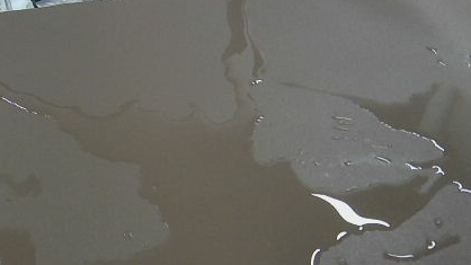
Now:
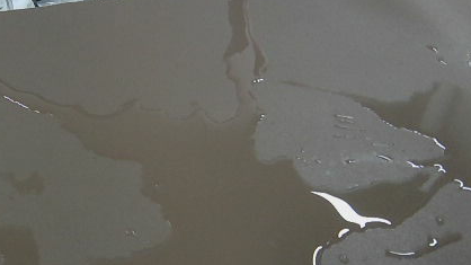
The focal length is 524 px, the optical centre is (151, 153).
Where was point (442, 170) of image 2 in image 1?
[440, 172]
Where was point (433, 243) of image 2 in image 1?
[431, 245]
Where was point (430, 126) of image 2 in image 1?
[429, 128]
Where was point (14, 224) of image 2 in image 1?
[11, 227]
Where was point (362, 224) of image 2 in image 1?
[360, 226]
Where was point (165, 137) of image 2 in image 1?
[163, 138]
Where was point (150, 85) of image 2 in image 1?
[148, 86]
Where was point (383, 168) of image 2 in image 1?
[382, 170]
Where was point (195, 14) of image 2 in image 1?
[194, 15]
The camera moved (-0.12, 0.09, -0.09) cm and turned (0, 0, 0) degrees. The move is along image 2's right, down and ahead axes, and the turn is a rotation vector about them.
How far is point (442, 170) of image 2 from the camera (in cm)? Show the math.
In image 1: (440, 172)
Lens distortion: small
Without the rotation = (440, 172) rotated by (0, 0, 0) degrees = (440, 172)
Shift in x = 440 - 442 = -2 px, too small to triangulate
Depth ≈ 28.4 cm
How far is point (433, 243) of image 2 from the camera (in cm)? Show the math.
In image 1: (431, 245)
Lens distortion: small
Without the rotation = (431, 245) rotated by (0, 0, 0) degrees = (431, 245)
Shift in x = 431 - 433 = -2 px, too small to triangulate
Depth ≈ 24.9 cm
